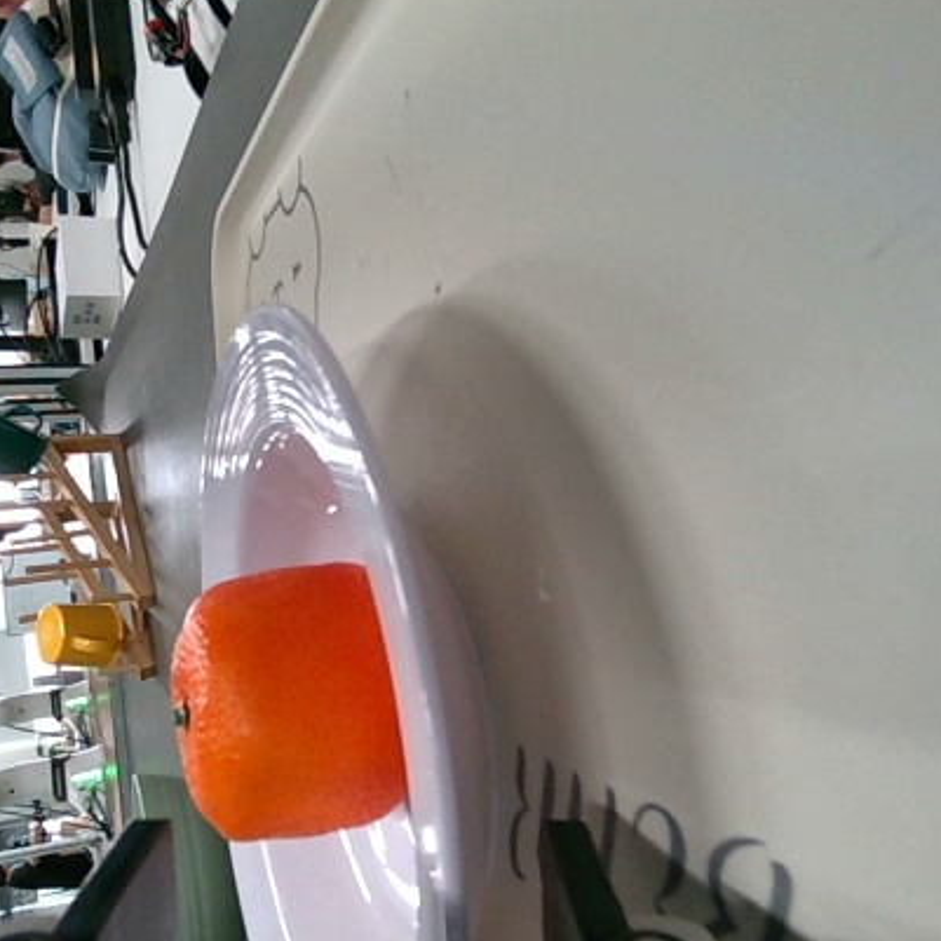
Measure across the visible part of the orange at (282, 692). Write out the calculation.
Real span ≈ 6.4 cm
Endpoints: (261, 574), (309, 837)
Apparent span = √((309 - 261)² + (837 - 574)²) = 267 px
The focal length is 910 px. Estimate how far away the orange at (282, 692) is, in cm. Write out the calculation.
Depth = focal length × real span / apparent span = 910 × 6.4 / 267 = 21.8 cm
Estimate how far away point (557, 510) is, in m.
0.17
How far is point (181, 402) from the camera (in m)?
0.60
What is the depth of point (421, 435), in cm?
22.0
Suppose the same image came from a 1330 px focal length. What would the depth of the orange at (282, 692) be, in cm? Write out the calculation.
Depth = focal length × real span / apparent span = 1330 × 6.4 / 267 = 31.9 cm
